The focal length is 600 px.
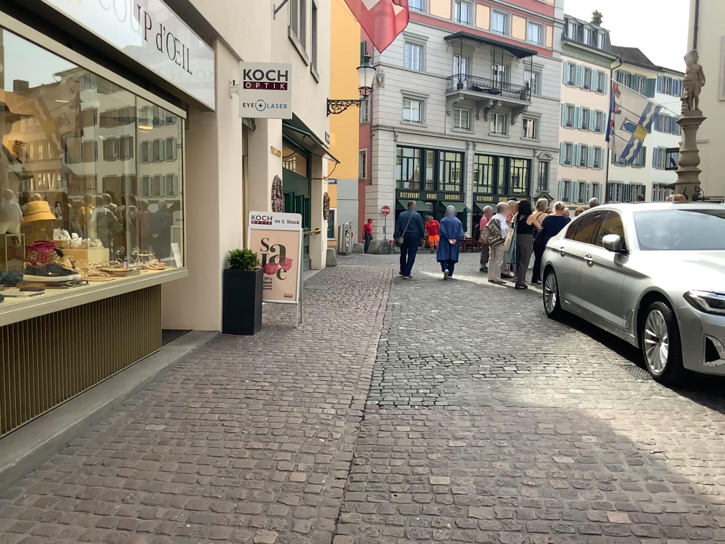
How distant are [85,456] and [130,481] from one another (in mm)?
459

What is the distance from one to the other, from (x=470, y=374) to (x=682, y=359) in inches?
61.4

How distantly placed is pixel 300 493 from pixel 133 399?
5.98ft

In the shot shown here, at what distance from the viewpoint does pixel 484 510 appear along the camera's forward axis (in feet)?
9.00

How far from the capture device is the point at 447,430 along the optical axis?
3740 millimetres

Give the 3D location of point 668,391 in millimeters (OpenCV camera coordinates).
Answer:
(2287, 871, 4418)

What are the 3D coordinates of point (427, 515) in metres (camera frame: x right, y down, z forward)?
(0.32, 1.10, 2.73)

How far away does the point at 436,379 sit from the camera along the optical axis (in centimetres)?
484

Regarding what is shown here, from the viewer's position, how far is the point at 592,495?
2820 millimetres

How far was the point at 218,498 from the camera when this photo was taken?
9.34ft

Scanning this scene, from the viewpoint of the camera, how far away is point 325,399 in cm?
439

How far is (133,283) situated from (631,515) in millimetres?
3341

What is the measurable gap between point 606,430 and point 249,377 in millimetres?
2683

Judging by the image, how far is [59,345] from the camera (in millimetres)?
3674

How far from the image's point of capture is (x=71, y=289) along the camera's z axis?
11.8 feet

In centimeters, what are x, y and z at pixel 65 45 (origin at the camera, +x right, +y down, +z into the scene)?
(-174, -135, 359)

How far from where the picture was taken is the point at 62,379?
12.4 ft
